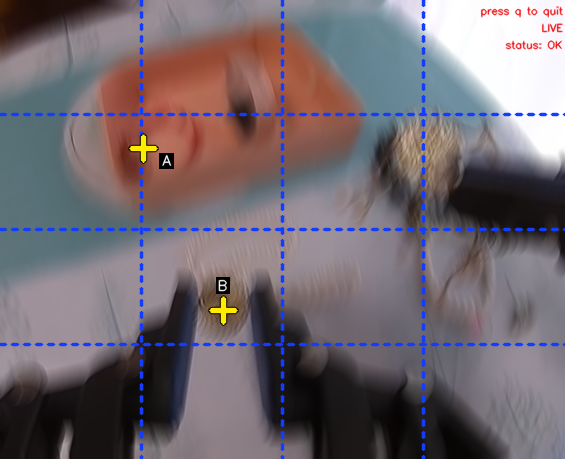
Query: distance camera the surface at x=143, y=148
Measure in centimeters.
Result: around 25.5 cm
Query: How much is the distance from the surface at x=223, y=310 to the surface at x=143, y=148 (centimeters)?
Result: around 18.1 cm
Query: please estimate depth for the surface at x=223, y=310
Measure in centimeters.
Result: around 12.8 cm
